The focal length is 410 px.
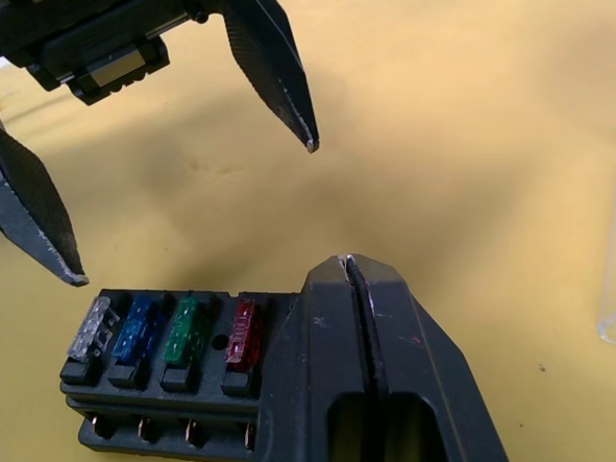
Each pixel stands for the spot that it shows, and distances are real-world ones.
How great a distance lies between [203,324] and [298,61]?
0.08 meters

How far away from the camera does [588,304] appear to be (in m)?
0.13

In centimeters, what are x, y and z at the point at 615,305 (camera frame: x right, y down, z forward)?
(9.7, 2.3, 12.7)

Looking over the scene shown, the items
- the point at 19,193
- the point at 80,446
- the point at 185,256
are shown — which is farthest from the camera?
the point at 185,256

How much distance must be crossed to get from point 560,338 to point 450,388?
0.09 metres

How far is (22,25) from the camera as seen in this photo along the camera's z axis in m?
0.12

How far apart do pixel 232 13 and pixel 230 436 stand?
0.13 meters

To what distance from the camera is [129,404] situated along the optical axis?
0.11 metres

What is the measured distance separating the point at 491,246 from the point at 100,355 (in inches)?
5.28

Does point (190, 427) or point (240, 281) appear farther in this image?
point (240, 281)

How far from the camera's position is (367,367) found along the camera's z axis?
0.206 feet

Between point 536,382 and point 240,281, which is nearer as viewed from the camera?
point 536,382

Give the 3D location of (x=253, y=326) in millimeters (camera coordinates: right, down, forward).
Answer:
(-15, 26, 113)

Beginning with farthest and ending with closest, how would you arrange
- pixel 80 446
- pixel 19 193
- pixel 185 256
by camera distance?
pixel 185 256 → pixel 80 446 → pixel 19 193

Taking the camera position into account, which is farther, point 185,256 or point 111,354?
point 185,256

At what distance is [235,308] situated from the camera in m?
0.12

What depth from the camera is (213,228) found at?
0.18m

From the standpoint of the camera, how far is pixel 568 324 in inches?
4.96

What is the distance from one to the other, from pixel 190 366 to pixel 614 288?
134mm

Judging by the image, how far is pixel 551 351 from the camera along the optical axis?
0.12m

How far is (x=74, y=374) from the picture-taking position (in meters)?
0.11

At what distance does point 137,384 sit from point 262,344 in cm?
3.4

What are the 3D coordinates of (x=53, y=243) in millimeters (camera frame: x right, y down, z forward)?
(-62, 3, 100)
